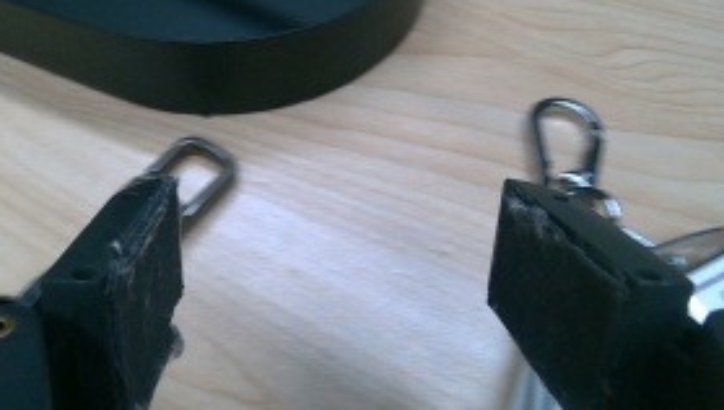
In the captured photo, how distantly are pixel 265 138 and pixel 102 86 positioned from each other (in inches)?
2.21

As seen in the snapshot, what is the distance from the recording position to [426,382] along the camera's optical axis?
13.7cm

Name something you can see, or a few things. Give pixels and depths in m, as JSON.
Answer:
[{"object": "metal snap clip", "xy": [572, 141], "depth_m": 0.182}]

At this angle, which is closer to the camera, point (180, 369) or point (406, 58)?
point (180, 369)

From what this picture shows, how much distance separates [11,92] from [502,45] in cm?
16.7

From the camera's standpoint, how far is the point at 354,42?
0.562 ft

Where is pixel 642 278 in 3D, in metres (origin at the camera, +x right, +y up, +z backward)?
(0.033, -0.009, -0.072)

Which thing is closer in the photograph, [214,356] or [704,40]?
[214,356]

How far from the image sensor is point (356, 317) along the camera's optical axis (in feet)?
0.472

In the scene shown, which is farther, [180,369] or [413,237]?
[413,237]

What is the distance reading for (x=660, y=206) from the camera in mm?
171

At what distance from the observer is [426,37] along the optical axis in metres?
0.202

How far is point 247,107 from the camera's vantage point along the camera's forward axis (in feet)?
0.570

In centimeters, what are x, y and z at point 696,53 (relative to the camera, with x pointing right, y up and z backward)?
(11.4, 5.2, -20.7)

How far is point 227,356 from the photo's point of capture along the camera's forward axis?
13.5 centimetres

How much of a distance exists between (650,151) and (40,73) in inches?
7.76

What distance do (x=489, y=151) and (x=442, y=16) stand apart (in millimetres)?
61

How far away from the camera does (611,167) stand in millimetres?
177
